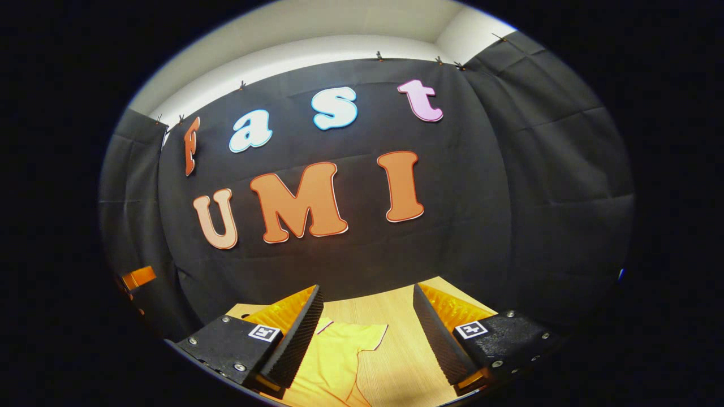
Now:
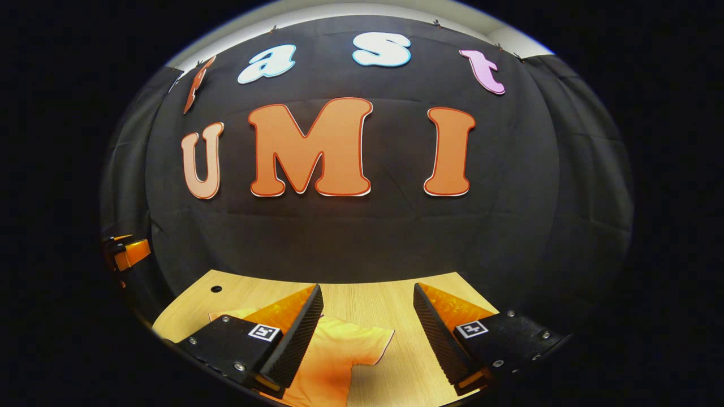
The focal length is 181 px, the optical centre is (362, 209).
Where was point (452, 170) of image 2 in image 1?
[406, 200]
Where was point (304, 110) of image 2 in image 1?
[290, 176]
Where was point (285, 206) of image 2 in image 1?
[291, 247]
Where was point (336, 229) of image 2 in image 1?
[331, 258]
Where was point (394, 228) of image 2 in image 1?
[373, 250]
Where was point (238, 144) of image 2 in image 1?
[245, 205]
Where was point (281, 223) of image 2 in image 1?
[290, 259]
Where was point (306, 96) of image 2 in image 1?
[288, 164]
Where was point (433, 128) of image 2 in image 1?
[383, 172]
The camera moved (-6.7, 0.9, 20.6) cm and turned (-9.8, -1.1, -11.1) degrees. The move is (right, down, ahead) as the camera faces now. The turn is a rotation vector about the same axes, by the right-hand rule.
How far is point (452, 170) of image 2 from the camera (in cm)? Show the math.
Match in image 1: (406, 200)
Lens distortion: too large to triangulate
Estimated depth ≈ 49.5 cm
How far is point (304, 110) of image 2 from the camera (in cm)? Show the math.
Match in image 1: (290, 176)
Lens distortion: too large to triangulate
Estimated depth ≈ 40.9 cm
